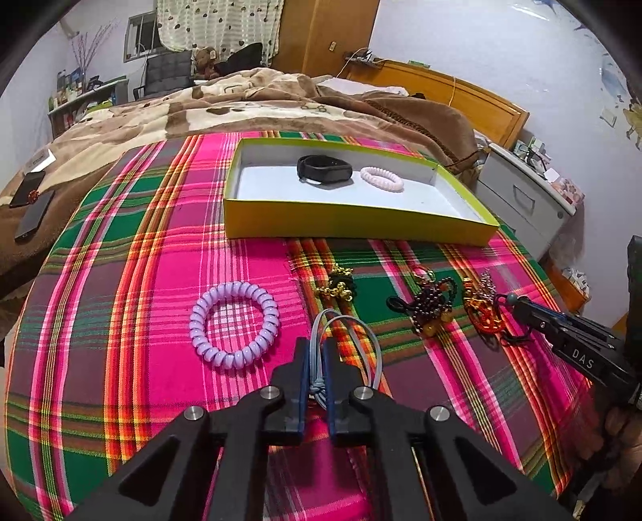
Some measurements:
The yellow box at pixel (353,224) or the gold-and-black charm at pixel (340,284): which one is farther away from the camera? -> yellow box
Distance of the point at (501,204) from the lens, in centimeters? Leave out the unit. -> 70.0
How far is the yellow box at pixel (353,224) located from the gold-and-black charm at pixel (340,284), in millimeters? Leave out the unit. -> 60
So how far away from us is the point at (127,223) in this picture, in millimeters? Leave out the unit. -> 170
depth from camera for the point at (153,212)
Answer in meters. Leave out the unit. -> 0.184
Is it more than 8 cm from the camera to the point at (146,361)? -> Yep.
